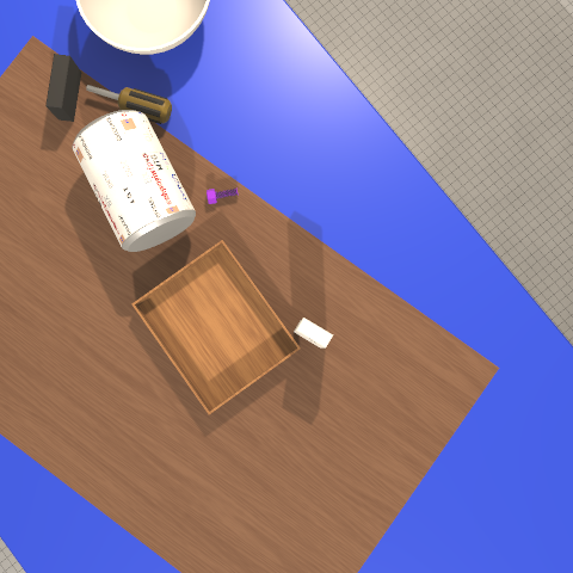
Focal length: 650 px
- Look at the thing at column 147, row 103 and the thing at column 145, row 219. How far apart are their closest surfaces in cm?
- 0.9 centimeters.
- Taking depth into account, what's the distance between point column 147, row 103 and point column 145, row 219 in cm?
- 13.2 centimeters.
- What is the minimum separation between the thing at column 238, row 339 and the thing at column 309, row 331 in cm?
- 0.4 centimeters.
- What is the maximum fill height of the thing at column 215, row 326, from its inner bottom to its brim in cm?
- 1.8 centimeters.
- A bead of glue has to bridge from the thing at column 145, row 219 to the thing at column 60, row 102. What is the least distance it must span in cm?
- 3.9 centimeters.
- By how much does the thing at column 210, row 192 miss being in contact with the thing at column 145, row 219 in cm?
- 2.1 centimeters.
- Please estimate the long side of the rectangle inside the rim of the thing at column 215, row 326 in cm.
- 12.0 centimeters.
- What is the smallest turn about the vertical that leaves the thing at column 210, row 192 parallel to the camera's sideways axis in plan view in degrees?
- 11 deg.
